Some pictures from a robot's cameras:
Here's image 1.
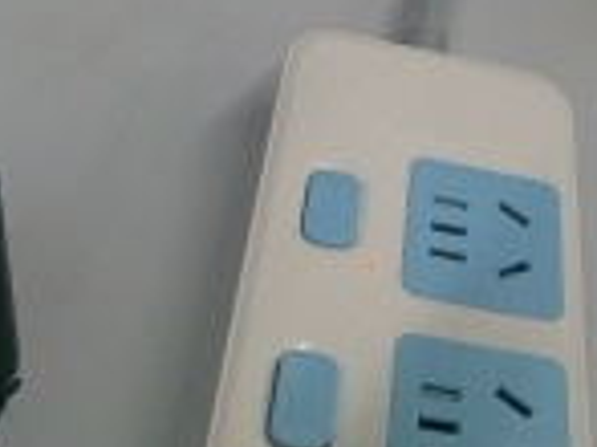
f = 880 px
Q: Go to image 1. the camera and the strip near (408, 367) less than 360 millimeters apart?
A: Yes.
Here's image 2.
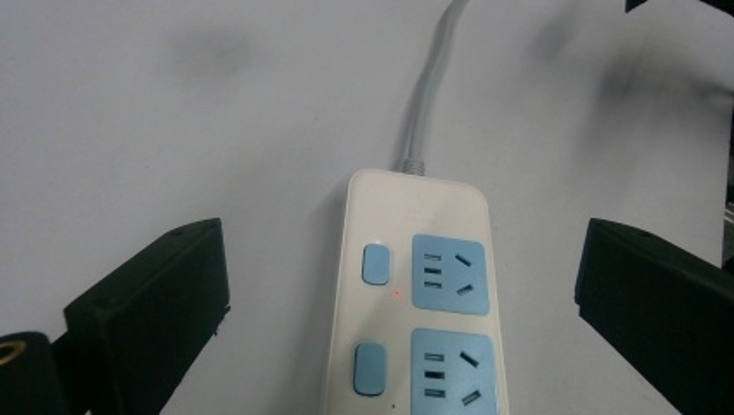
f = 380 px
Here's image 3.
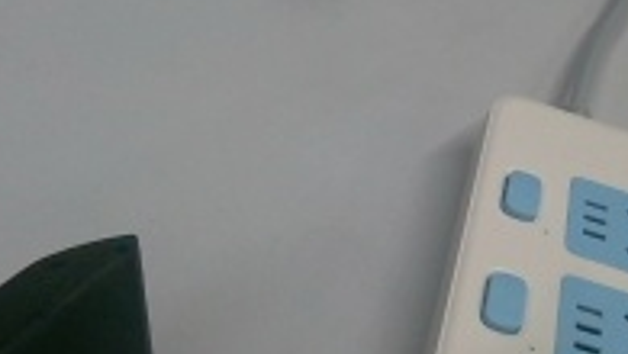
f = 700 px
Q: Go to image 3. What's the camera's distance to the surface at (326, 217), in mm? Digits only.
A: 243
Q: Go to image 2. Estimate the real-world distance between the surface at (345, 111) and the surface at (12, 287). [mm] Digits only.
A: 188
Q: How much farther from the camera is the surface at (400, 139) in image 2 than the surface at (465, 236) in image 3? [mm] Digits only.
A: 34
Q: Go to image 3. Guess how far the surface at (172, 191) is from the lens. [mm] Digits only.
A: 244
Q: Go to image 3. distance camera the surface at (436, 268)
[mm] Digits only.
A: 232
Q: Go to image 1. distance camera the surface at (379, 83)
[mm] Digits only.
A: 205
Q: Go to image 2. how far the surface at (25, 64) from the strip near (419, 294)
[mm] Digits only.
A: 261
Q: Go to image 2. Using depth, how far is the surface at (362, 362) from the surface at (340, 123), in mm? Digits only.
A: 147
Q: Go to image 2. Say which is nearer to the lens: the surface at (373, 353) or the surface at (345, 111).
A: surface at (373, 353)
